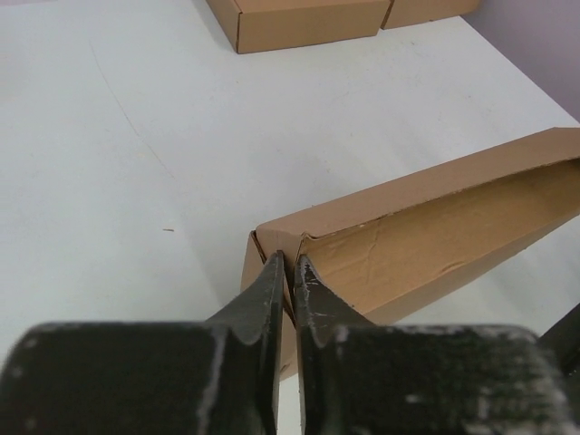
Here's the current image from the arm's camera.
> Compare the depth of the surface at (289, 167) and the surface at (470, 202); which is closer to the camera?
The surface at (470, 202)
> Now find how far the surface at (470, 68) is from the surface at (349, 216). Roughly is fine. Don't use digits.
Six hundred three millimetres
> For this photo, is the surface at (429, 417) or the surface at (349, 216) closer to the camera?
The surface at (429, 417)
